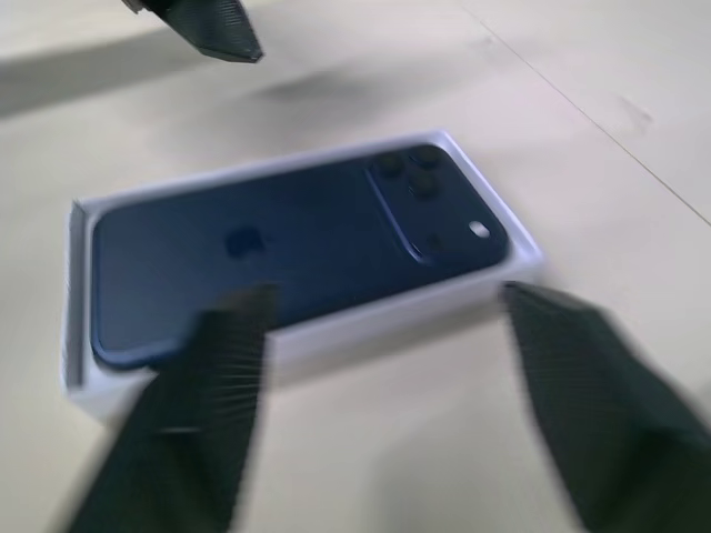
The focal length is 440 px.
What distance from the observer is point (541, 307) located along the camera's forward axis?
8.5 cm

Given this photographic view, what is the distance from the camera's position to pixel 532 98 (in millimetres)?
280

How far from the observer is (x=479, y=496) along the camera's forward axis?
121 millimetres

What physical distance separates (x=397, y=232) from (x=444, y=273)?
2.6cm

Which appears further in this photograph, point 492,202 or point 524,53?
point 524,53

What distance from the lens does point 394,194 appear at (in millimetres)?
196

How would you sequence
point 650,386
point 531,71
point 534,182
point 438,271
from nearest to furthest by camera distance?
point 650,386, point 438,271, point 534,182, point 531,71

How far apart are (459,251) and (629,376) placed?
0.118 m

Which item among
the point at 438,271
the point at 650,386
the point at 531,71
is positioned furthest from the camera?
the point at 531,71

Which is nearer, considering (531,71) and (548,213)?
(548,213)

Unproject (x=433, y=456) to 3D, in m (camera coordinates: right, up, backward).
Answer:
(0.026, -0.058, -0.133)

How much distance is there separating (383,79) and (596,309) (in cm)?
25.4

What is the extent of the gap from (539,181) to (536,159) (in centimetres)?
1.9

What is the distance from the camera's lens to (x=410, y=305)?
0.172 meters

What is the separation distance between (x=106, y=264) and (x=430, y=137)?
177 millimetres

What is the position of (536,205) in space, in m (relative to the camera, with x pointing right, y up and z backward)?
(0.092, 0.030, -0.217)

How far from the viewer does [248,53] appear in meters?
0.184

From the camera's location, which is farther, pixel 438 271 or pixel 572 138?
pixel 572 138

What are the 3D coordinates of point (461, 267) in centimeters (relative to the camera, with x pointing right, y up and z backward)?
(4.5, 0.0, -17.7)

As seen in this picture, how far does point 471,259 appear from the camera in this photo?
17.9cm

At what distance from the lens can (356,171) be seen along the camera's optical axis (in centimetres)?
20.2

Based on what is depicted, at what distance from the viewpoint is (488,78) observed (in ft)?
0.971

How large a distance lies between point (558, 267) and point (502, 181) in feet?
0.191
